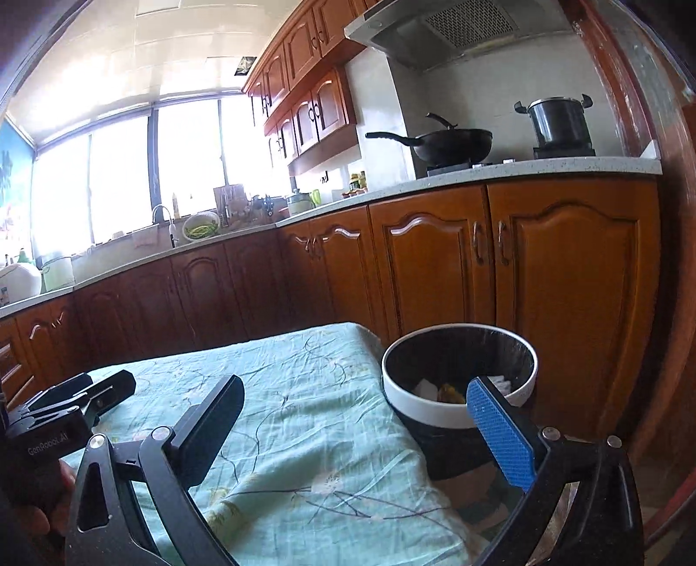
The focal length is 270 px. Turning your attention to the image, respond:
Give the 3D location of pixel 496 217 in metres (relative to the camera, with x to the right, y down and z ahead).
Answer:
(0.354, -0.202, 0.575)

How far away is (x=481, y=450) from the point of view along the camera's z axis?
228 millimetres

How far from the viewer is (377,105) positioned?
107.2cm

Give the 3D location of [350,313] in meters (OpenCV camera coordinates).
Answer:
(-0.016, 0.069, 1.255)

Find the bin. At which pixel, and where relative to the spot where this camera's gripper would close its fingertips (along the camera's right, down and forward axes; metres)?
[439, 409], offset (0.081, 0.070, 0.103)

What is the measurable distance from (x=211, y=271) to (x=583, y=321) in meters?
1.730

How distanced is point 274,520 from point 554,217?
0.699 metres

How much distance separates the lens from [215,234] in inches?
67.65

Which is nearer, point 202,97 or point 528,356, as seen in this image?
point 528,356

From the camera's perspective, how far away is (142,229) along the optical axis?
4.968 feet

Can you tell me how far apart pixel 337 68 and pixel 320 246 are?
3.544ft

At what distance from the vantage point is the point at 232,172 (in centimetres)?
203.0

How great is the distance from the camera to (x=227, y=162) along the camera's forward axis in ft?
6.548

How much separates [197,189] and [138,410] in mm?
2051

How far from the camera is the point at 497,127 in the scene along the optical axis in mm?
885

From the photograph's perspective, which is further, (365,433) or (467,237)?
(467,237)

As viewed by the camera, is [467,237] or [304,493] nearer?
[304,493]

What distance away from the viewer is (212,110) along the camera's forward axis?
70.88 inches
